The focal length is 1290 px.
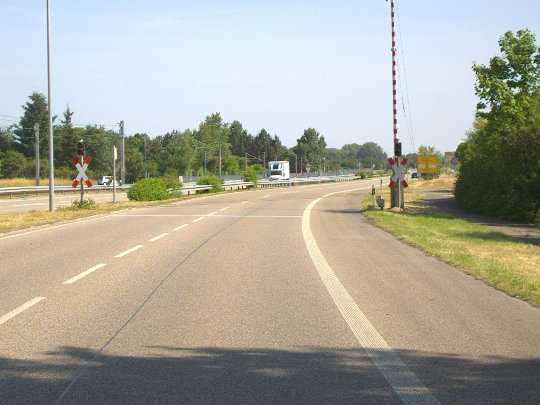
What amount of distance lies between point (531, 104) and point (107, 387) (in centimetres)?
4185

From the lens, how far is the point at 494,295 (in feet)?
53.3

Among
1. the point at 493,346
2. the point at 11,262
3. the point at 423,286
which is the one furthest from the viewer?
the point at 11,262

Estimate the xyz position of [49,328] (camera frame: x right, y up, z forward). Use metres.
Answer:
(-2.14, -1.22, 12.42)

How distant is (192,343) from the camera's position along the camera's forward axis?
1147 centimetres

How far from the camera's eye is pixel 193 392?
897 cm

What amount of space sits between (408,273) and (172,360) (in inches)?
391

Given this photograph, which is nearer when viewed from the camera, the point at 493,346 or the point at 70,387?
the point at 70,387

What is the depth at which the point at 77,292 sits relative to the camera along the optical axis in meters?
16.1

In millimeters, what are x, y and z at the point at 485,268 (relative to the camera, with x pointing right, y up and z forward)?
(3321, -1020, 19985)

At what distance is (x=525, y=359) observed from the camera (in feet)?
35.4

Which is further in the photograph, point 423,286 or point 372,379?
point 423,286

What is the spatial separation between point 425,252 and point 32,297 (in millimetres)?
11216

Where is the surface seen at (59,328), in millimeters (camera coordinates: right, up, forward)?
(-2059, -1224, 12512)

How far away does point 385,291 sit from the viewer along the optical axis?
16.8 metres

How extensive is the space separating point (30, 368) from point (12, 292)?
6.31m

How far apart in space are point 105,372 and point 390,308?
17.9ft

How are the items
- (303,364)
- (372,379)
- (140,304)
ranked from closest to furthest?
(372,379) → (303,364) → (140,304)

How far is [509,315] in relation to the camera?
1408 cm

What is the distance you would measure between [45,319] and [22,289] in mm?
3474

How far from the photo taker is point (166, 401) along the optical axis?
8527 millimetres

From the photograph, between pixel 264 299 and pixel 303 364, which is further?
pixel 264 299

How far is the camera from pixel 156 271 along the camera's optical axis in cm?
1981
